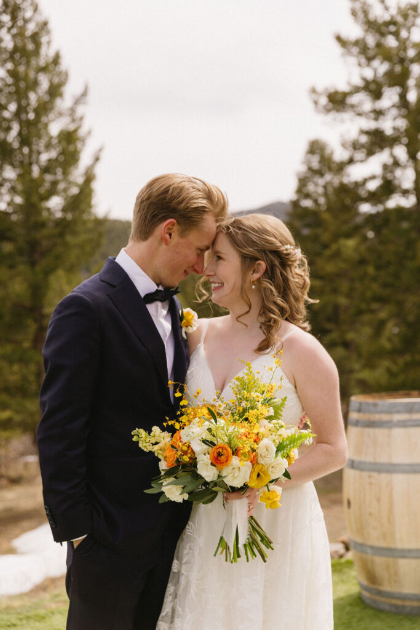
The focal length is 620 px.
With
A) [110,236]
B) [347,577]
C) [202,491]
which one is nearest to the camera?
[202,491]

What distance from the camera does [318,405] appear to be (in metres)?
2.87

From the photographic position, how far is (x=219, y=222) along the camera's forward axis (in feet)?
10.4

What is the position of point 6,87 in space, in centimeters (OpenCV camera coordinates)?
(-361, -403, 1096)

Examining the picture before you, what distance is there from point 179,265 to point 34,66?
31.5 ft

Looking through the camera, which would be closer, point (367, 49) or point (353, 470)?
point (353, 470)

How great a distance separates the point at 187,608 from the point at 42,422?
1.06 m

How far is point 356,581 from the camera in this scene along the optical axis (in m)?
5.53

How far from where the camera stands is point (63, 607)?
5.39m

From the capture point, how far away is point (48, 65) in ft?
36.9

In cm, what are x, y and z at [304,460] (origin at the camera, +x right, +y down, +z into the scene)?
(44, 67, 285)

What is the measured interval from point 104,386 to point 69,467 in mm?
368

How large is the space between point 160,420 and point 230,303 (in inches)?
31.2

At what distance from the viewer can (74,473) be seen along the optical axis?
2.56 m

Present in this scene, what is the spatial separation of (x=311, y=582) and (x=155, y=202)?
197 cm

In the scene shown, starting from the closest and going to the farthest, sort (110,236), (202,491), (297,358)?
(202,491) → (297,358) → (110,236)

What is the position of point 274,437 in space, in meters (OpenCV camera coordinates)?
(0.25, 0.47, 2.39)

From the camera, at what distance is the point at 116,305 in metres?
2.74

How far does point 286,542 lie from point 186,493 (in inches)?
29.9

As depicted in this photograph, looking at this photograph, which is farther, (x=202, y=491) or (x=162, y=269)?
(x=162, y=269)

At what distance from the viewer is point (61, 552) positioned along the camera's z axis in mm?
7535

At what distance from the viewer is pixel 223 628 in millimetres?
2742
